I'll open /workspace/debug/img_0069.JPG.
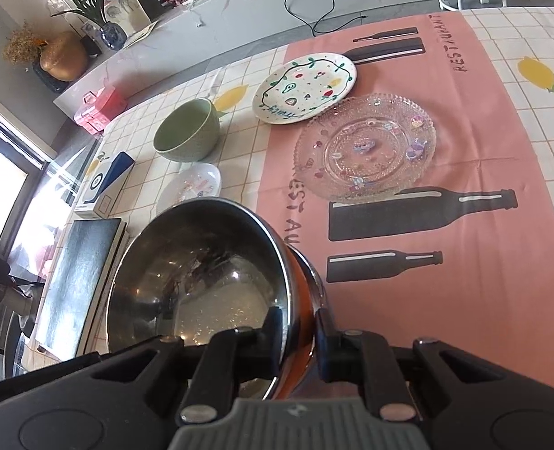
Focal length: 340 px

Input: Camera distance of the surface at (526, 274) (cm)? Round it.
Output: about 20cm
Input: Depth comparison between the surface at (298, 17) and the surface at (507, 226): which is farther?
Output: the surface at (298, 17)
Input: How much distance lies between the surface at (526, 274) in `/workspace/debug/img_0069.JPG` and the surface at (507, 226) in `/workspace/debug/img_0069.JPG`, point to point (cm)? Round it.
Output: about 4cm
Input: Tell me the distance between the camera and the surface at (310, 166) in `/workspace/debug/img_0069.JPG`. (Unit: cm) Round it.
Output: about 34cm
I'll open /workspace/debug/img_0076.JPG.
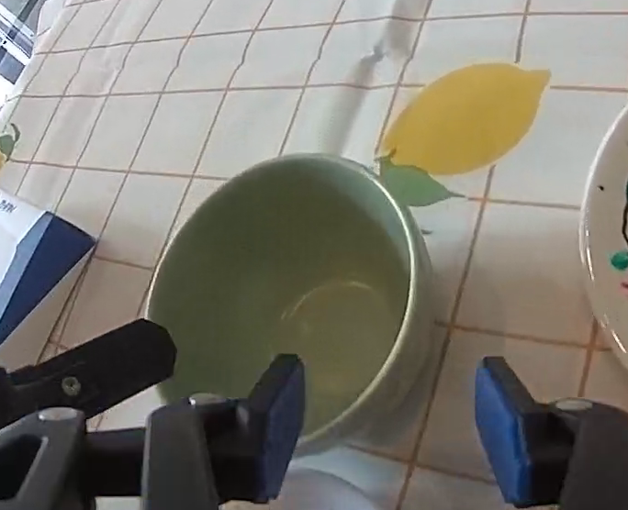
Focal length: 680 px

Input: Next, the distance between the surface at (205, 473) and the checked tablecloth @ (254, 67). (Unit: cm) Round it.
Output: about 27cm
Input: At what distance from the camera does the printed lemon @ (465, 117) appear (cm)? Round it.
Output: about 25cm
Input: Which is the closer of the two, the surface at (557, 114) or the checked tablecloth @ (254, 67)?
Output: the surface at (557, 114)
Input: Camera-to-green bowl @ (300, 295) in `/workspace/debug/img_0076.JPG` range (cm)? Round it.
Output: about 24cm
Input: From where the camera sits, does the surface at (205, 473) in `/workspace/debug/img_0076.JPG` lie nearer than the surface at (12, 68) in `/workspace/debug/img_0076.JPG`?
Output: yes
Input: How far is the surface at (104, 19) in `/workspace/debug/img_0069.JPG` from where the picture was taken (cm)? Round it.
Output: about 143cm
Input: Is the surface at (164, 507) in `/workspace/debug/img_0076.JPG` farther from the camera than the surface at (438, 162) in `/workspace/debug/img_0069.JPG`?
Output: no
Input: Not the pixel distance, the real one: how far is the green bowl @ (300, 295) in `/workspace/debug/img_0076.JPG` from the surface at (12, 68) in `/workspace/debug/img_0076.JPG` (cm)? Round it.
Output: about 149cm
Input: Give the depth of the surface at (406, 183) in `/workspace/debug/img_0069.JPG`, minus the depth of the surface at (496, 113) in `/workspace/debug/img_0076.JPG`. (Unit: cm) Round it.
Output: 4cm
